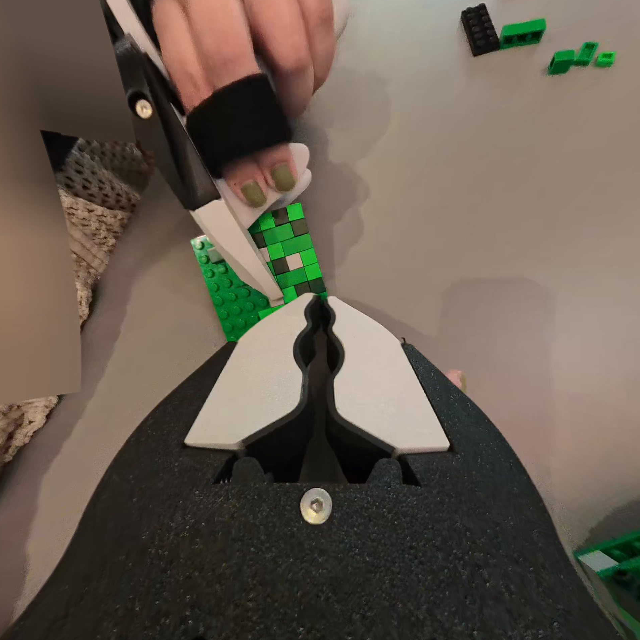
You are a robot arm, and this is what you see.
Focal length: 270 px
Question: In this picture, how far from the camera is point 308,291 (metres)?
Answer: 0.145

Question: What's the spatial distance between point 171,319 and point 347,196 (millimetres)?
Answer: 144

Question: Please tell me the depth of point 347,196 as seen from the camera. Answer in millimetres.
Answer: 179

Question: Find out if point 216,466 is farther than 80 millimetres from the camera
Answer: Nope.

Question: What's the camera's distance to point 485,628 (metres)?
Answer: 0.038

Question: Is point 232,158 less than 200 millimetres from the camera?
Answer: Yep.

